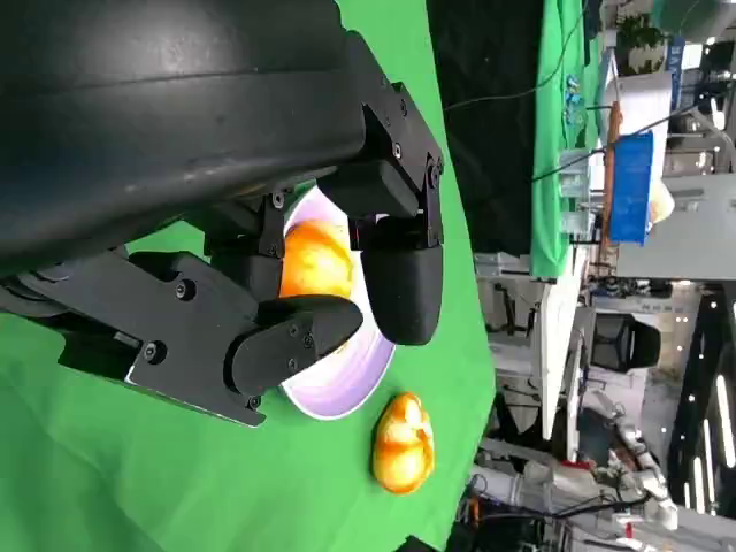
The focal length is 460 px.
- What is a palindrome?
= A palindrome is a word or phrase that reads the same forwards and backwards, such as "level".
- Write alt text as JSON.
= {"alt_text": "Black robot gripper above a plate with a bread-like item on a green cloth, with another bread-like item nearby"}
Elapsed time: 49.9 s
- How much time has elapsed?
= The elapsed time is 49.9 seconds.
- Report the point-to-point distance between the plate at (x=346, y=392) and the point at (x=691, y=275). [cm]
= 111
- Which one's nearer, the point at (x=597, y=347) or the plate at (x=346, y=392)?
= plate at (x=346, y=392)
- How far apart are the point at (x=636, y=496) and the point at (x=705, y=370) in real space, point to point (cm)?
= 246
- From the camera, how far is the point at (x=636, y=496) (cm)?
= 189
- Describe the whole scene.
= A black gripper reaches over a light purple plate with a golden, bread-like item on it, and a similar item lies on the green cloth beside the plate. The background, which appears turned sideways, is a cluttered indoor workspace with a blue bin, a black chair, tables and bright ceiling lights.
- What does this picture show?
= A black robotic gripper is positioned over a pale purple plate holding a golden-brown, bread-like item on a green-covered table.
